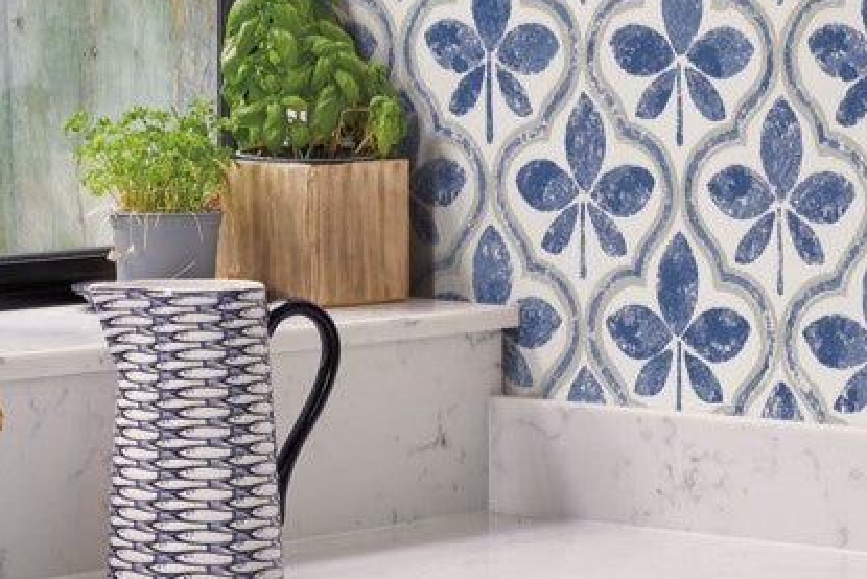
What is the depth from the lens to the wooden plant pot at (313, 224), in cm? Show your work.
Edges: (219, 236), (410, 235)
Physical span across the view ≈ 18.3 cm
Apparent span = √((410 − 219)² + (236 − 235)²) = 191 px
Focal length ≈ 3150 px
Depth = focal length × physical span ÷ apparent span = 3150 × 18.3 ÷ 191 = 301.8 cm
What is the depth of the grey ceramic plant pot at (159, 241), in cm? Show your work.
Edges: (112, 246), (218, 244)
Physical span across the view ≈ 9.9 cm
Apparent span = √((218 − 112)² + (246 − 244)²) = 106 px
Depth = focal length × physical span ÷ apparent span = 3150 × 9.9 ÷ 106 = 294.2 cm
